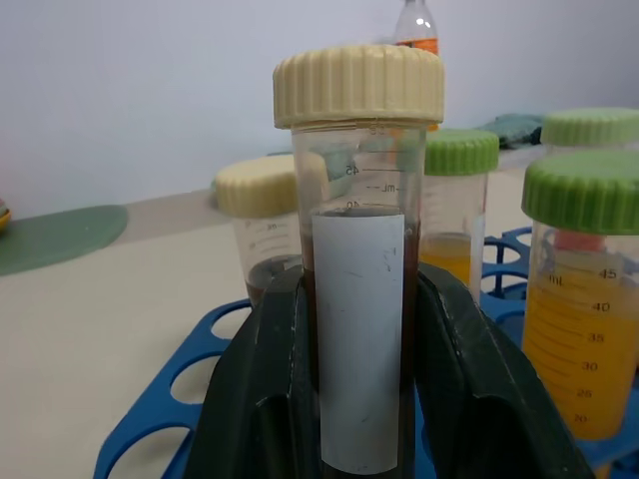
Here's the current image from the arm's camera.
Query: How far back from the lens is the spot at pixel (333,250)? Use a full sentence.
Result: The range from the camera to the spot at pixel (333,250) is 2.9 inches.
Query: Quick one: depth of the spot at pixel (406,213)? Use a full sentence.
Result: The depth of the spot at pixel (406,213) is 3.0 inches.
Query: Find the real distance, not the image one, between the spot at pixel (266,250) and the spot at pixel (244,200). Use a full sentence.
Result: The Euclidean distance from the spot at pixel (266,250) to the spot at pixel (244,200) measures 0.9 inches.
Query: How far into the scene is the spot at pixel (322,388), counting from the camera? Use a full sentence.
Result: Seen from the camera, the spot at pixel (322,388) lies at a depth of 3.2 inches.
